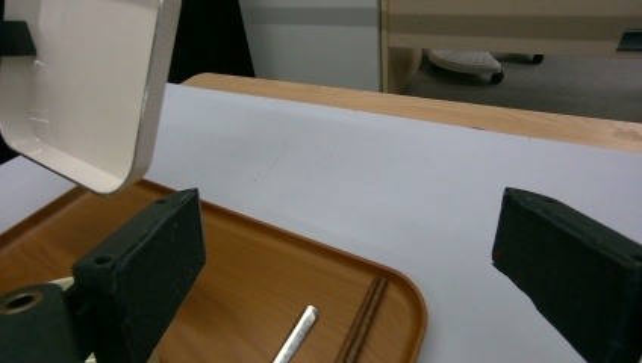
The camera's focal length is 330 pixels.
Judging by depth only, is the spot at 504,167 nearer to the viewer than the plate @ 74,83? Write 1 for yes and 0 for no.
0

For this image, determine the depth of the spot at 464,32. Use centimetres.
The depth is 122.8 centimetres.

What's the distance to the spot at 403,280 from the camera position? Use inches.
Maybe 8.7 inches.

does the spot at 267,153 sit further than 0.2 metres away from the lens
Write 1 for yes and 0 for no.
1

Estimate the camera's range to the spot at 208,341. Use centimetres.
21.6 centimetres from the camera.

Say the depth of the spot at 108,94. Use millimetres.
About 222 millimetres from the camera.

